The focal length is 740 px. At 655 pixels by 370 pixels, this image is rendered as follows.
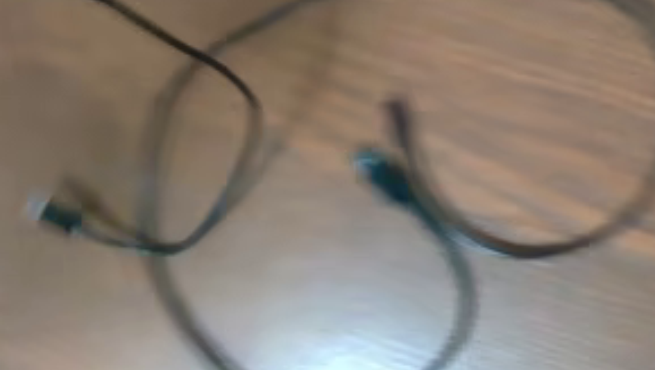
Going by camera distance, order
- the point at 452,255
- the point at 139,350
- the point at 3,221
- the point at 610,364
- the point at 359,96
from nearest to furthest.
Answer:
the point at 610,364, the point at 452,255, the point at 359,96, the point at 139,350, the point at 3,221

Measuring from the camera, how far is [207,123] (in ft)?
1.514

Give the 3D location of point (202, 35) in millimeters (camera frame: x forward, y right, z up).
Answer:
(468, -74, 92)

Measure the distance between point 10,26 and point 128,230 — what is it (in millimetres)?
164

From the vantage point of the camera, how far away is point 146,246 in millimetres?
471

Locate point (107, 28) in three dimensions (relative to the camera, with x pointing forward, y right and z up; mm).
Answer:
(493, -136, 99)

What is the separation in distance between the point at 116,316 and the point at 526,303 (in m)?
0.252

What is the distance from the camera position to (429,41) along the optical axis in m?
0.414

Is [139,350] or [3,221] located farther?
[3,221]

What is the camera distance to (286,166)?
0.440m

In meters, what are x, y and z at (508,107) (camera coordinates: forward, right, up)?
(0.394, 0.100, 0.042)

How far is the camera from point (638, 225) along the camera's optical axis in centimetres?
36.5

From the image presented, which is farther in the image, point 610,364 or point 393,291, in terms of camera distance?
point 393,291

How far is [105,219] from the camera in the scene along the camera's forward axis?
1.584 ft

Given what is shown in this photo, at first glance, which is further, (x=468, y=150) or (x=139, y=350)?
(x=139, y=350)

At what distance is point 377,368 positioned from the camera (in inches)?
16.17

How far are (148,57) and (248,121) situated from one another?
0.081 meters

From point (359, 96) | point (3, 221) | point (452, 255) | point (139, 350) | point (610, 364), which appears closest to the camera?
point (610, 364)

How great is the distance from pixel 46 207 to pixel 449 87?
27.0 centimetres

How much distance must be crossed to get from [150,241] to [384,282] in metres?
0.151

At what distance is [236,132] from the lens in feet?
1.489

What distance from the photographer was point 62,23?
1.660 feet

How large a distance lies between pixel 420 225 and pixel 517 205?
2.18 inches
